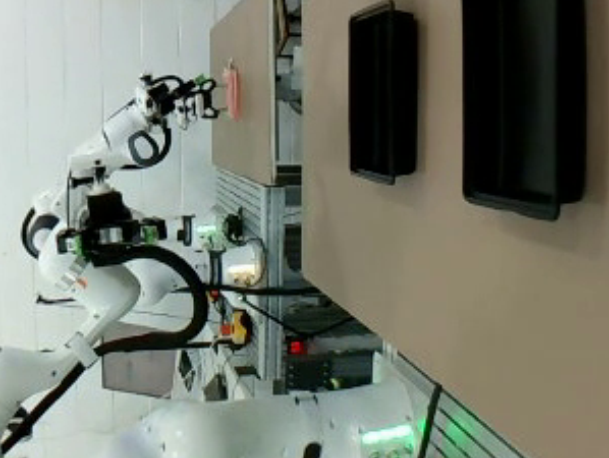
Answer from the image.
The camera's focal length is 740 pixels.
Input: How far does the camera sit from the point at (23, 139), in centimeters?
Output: The depth is 337.8 cm.
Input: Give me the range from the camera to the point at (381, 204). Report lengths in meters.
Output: The depth is 0.851 m.
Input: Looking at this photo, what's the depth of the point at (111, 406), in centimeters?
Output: 358.3 cm, roughly.
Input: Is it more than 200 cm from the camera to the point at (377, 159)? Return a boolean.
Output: false
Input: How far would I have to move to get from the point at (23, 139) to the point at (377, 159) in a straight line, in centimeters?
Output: Around 295.2 cm, point to point.
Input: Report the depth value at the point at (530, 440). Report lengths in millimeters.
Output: The point at (530, 440) sits about 537 mm away.
